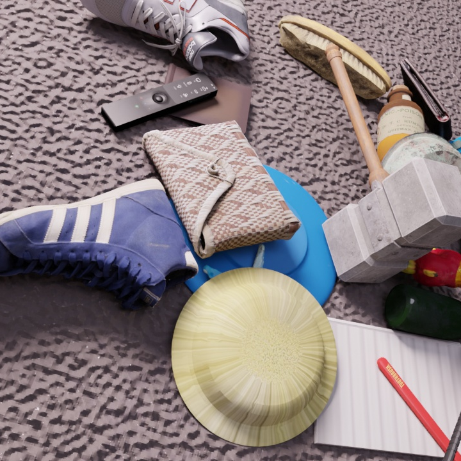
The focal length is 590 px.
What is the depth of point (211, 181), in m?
0.645
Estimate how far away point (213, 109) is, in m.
0.761
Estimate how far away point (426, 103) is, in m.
0.889
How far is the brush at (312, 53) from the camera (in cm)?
88.4
